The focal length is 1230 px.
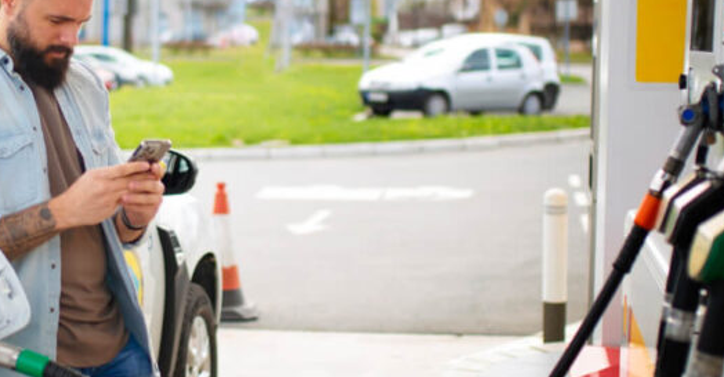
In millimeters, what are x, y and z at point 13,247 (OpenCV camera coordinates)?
(-760, 131, 2638)

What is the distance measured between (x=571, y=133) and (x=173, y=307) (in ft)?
59.7

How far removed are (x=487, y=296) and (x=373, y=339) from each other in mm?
1469

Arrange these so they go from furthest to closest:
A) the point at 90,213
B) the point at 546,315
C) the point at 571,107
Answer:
the point at 571,107 > the point at 546,315 > the point at 90,213

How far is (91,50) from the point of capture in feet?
127

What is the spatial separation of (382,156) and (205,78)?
28.7 meters

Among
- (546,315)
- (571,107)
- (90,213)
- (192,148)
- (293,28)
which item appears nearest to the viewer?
(90,213)

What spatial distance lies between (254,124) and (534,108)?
20.5 feet

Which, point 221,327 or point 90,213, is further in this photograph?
point 221,327

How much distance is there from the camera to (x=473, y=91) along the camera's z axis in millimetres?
25212

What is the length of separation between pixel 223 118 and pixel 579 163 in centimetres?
1003

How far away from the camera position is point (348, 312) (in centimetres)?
821

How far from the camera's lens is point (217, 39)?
212ft

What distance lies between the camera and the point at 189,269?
15.1ft

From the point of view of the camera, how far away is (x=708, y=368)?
2229mm

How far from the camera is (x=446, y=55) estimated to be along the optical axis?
25311mm

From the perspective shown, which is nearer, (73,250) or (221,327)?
(73,250)

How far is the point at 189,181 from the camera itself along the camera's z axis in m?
3.52

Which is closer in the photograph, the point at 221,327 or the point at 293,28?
the point at 221,327

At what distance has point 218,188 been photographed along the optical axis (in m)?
8.34

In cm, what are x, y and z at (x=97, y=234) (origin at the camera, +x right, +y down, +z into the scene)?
(-64, 11, 293)

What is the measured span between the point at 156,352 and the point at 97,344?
4.16ft

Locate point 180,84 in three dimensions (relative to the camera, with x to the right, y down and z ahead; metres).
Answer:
(-6.23, -3.56, 41.95)
